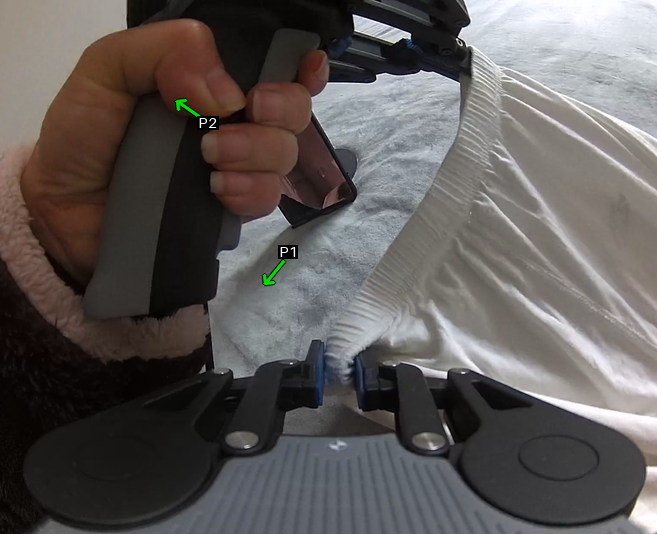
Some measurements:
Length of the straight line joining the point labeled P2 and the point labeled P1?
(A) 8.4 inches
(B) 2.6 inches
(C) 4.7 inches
A
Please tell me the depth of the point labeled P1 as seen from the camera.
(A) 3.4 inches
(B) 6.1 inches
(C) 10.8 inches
C
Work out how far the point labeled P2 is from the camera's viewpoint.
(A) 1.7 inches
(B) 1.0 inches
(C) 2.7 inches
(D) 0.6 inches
C
